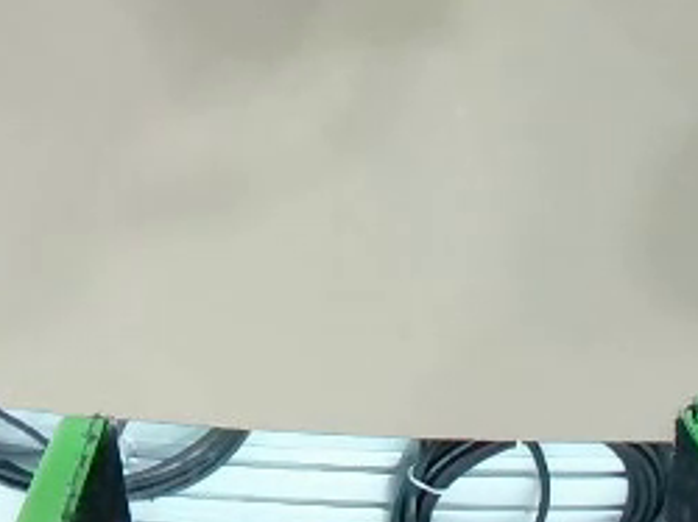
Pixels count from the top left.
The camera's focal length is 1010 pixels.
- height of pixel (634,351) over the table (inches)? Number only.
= 0
